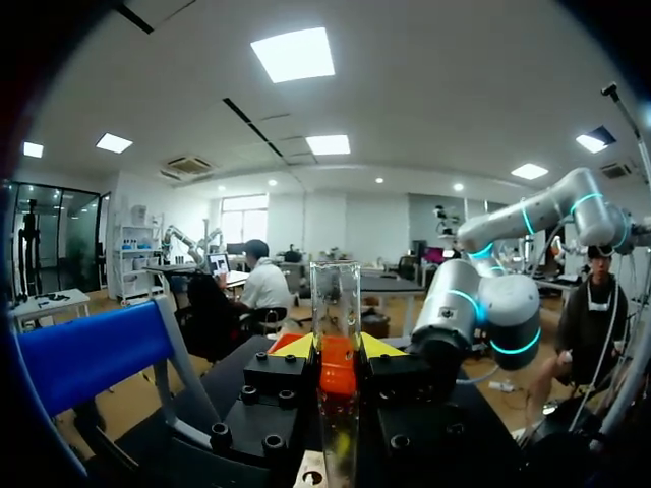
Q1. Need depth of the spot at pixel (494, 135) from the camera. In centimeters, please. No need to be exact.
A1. Roughly 197cm.

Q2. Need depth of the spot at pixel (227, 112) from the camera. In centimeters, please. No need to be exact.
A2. Roughly 187cm.

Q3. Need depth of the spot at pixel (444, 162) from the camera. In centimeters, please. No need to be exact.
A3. Roughly 322cm.

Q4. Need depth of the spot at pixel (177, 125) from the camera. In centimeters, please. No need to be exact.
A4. Roughly 183cm.

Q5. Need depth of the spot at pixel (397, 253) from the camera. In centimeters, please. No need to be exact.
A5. Roughly 511cm.

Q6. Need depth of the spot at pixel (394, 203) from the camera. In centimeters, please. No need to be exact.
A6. Roughly 513cm.

